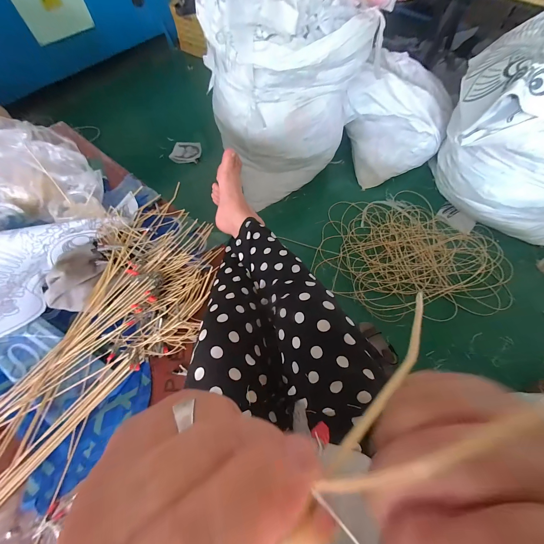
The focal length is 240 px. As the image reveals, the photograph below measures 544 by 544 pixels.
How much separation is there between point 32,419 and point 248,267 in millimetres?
514

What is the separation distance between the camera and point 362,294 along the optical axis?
4.296 ft

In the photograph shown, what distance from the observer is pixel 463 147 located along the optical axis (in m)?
1.27

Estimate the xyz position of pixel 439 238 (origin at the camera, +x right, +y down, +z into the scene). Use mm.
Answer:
(965, -195, 1408)

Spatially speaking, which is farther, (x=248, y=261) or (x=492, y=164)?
(x=492, y=164)

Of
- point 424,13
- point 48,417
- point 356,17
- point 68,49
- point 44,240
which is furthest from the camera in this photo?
point 68,49

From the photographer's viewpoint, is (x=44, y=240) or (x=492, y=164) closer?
(x=44, y=240)

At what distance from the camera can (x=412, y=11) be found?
1.71 meters

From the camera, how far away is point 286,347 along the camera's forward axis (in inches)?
16.16

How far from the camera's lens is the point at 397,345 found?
117.5cm

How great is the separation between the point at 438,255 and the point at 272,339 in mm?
1314

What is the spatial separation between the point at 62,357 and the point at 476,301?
168.2 centimetres

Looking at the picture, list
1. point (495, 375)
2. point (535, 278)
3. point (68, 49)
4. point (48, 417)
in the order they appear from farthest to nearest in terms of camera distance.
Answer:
point (68, 49), point (535, 278), point (495, 375), point (48, 417)

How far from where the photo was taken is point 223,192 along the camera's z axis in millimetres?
584

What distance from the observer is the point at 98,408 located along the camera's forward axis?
0.49 metres

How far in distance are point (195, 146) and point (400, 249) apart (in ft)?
5.17

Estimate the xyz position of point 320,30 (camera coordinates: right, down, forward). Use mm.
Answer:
(178, -886, 893)

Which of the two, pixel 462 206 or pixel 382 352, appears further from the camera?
pixel 462 206

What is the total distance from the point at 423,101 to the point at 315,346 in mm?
1676

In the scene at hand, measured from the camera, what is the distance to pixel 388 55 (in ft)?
5.18

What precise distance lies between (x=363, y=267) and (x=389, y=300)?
22.6cm

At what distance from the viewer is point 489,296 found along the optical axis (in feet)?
4.24

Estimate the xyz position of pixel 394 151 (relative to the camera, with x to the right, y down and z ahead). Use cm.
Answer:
(79.4, -77.7, 157.7)
